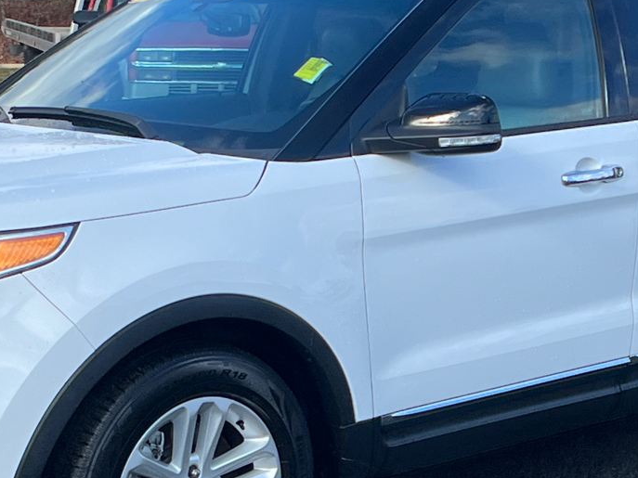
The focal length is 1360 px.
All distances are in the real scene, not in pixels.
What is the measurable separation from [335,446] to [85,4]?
45.8 feet

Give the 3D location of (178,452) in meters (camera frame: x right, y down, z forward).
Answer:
(-0.36, 0.55, 3.47)

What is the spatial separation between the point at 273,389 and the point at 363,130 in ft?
2.50

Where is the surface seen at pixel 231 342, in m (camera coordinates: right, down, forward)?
(-0.23, 0.27, 3.58)

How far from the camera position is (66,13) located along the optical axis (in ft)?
111

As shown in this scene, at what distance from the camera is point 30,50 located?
68.3 ft

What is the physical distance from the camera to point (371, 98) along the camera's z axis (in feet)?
12.6

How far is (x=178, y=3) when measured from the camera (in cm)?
473

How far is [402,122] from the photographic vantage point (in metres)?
3.78

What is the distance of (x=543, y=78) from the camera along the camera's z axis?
4.25 m

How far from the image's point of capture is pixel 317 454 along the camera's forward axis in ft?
12.6

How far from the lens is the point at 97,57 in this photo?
4629mm

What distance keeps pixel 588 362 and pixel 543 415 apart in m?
0.23

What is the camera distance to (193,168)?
350 centimetres

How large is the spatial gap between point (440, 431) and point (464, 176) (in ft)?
2.44

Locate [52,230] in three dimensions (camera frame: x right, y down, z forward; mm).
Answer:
(-626, -19, 3184)
